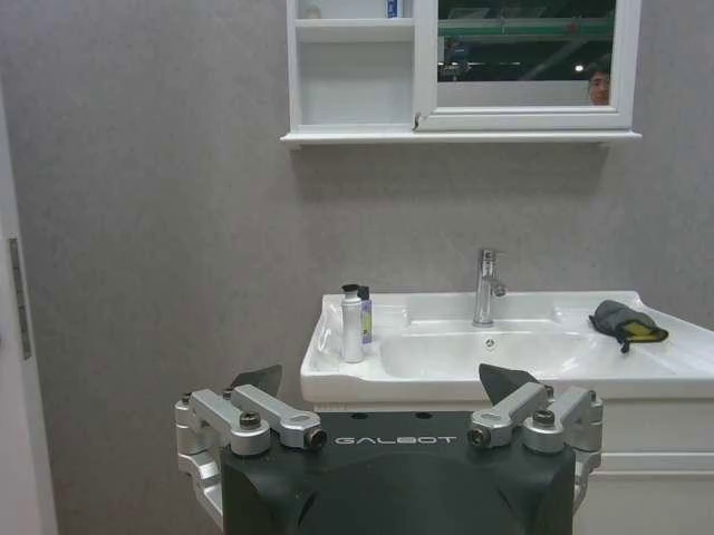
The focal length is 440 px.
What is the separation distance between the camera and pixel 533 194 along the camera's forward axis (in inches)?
43.43

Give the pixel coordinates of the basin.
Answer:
[513,351]

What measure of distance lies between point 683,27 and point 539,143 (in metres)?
0.423

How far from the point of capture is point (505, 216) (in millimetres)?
1112

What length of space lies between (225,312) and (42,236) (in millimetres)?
516

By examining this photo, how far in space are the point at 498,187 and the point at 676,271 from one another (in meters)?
0.523

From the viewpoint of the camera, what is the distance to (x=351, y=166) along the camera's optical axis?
1.095 metres

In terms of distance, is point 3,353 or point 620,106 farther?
point 620,106

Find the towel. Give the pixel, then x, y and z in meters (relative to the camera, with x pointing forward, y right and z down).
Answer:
(627, 323), at (0.958, 0.592, 0.111)

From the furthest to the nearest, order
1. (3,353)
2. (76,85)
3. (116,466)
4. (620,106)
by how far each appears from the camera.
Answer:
1. (116,466)
2. (76,85)
3. (620,106)
4. (3,353)

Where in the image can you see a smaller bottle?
[365,315]

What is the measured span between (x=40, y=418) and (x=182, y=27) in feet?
2.979

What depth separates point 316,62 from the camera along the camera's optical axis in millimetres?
1053

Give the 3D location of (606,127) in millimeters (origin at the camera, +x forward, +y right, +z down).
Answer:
(970, 553, -326)

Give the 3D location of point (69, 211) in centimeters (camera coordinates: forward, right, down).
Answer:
(112.5, -74.8, -16.1)

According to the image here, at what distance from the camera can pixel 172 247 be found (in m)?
1.134

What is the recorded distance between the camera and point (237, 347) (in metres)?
1.174

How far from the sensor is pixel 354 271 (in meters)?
1.137

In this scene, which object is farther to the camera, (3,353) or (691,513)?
(691,513)

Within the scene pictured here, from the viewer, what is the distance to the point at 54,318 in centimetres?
117.0
